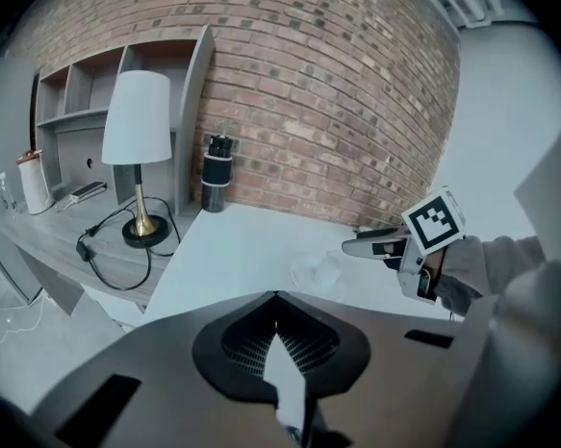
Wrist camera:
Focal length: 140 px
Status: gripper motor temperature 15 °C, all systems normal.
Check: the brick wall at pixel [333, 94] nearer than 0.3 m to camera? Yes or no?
no
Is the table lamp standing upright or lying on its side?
Standing upright
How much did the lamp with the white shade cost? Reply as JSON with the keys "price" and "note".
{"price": null, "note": "The lamp's price can't be told from the photo."}
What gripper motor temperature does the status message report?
15 °C
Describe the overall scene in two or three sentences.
A wrist or hand-held gripper camera looks over a white surface in front of a brick wall. On the left is a grey desk with shelves, holding a lamp with a white shade and a dark cord, and a dark bottle stands near the wall. On the right, another gripper device with a black-and-white square marker reaches in, with a grey sleeve behind it.
